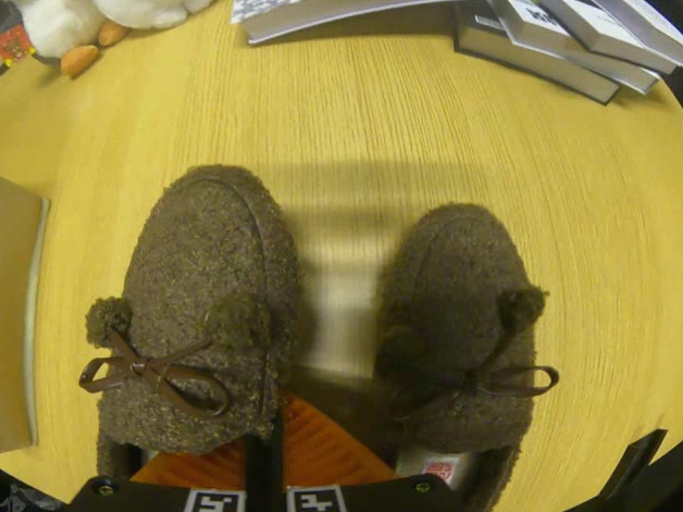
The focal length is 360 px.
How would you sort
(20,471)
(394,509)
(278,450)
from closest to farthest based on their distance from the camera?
(394,509) < (278,450) < (20,471)

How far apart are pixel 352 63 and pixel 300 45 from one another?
0.058m

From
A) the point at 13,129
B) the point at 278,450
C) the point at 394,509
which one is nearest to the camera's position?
the point at 394,509

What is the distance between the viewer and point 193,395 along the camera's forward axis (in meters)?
0.095

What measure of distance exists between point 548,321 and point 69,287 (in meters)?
0.353

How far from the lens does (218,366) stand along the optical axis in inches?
3.94

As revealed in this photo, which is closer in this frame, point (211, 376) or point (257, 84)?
point (211, 376)

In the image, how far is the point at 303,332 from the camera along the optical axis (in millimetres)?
209

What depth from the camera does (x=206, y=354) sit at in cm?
10.1

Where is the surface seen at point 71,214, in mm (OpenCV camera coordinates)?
(-229, -42, 241)

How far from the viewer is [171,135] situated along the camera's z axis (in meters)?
0.256

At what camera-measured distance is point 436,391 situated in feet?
0.441

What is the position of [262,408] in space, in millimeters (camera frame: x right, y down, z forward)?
(-23, 55, 102)

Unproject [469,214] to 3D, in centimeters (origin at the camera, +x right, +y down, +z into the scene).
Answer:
(6.5, -2.3, 17.2)

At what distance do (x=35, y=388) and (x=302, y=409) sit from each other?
0.259m

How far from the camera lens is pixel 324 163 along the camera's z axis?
24.0cm

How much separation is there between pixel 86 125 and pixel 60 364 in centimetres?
26.6

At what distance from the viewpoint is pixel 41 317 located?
0.217 meters

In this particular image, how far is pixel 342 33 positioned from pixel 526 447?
41.3cm

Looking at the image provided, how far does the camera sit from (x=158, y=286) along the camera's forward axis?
11.4 centimetres

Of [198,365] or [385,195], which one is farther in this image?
[385,195]

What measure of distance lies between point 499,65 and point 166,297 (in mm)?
340
